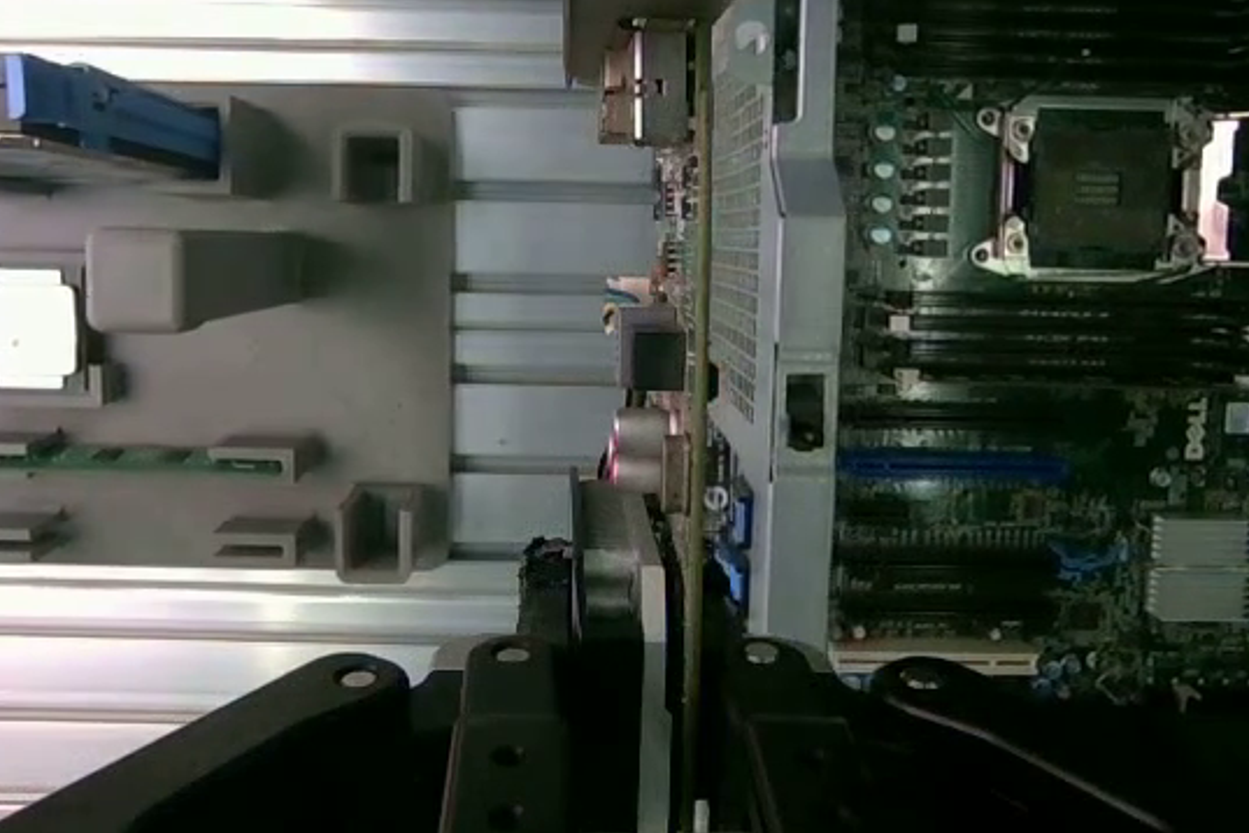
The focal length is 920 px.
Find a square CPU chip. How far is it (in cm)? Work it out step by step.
Position in the image: (1101, 191)
Endpoints: (1095, 268), (1101, 110)
Apparent size = sqrt((1101 - 1095)**2 + (268 - 110)**2) = 158 px
Physical size ~ 6.4 cm
Distance = focal length * physical size / apparent size = 920 * 6.4 / 158 = 37.3 cm
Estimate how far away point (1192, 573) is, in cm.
37.8
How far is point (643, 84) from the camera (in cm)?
12.2
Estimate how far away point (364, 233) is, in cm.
38.7
